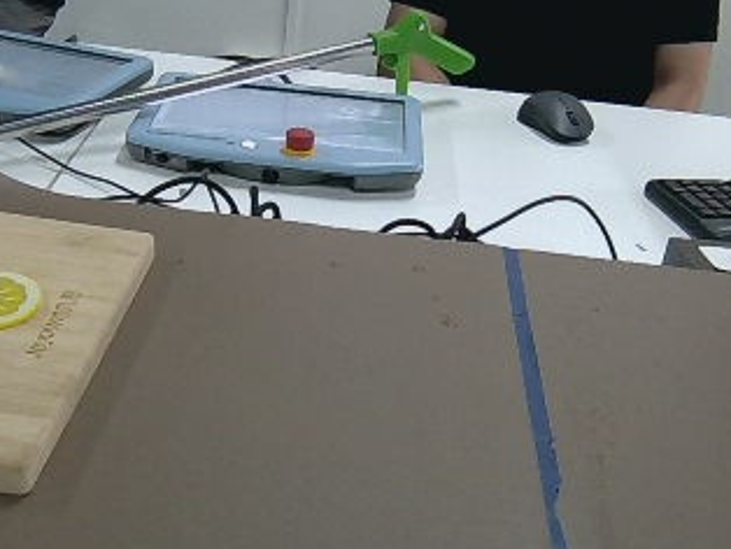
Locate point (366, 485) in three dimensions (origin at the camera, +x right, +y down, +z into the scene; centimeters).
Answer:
(0.0, 9.9, 50.5)

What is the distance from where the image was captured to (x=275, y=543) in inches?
18.23

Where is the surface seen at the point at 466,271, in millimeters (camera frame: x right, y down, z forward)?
(66, -2, 712)

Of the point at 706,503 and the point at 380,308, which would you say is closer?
the point at 706,503

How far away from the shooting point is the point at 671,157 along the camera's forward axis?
126.0cm

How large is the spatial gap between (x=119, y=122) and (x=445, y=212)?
36.7 centimetres

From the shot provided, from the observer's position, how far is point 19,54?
121.2cm

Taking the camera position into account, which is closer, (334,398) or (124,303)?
(334,398)

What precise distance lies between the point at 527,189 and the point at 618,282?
409 millimetres

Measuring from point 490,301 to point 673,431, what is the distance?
14.9 cm

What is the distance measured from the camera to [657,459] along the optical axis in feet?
1.816

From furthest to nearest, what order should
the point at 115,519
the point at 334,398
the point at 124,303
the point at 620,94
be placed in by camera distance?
the point at 620,94 → the point at 124,303 → the point at 334,398 → the point at 115,519

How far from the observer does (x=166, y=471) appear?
49.6 cm

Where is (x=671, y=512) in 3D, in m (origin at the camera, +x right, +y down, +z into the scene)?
(0.145, 0.113, 0.516)

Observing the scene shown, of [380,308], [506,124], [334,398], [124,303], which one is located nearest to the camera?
[334,398]

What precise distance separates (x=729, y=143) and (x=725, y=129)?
0.050 metres

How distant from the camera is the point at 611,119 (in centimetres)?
135.5

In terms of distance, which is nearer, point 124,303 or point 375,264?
point 124,303

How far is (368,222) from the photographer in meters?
1.002

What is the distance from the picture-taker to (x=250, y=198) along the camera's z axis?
38.88 inches

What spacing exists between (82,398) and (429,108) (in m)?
0.849

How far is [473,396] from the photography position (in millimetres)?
582
